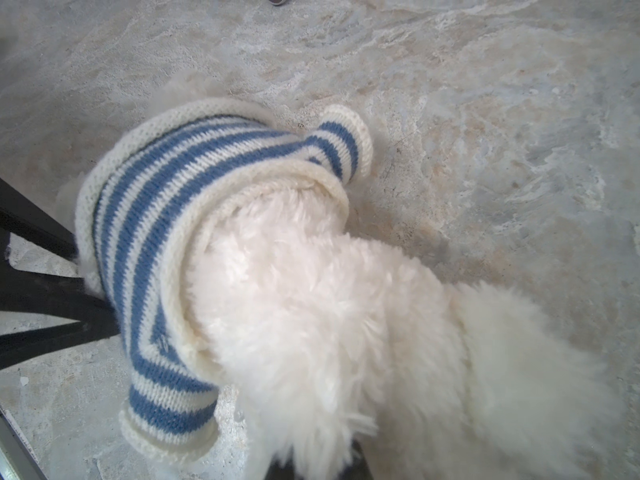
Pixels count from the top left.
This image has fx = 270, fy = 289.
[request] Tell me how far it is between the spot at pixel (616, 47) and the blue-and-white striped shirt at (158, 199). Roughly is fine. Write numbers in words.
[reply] thirty-five centimetres
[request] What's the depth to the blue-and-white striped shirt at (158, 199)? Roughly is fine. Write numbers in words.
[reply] ten centimetres
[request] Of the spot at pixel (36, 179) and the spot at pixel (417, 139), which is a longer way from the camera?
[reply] the spot at pixel (36, 179)
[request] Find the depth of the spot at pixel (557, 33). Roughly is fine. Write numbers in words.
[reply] twenty-five centimetres
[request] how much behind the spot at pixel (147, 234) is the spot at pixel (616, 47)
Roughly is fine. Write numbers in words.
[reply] fourteen centimetres
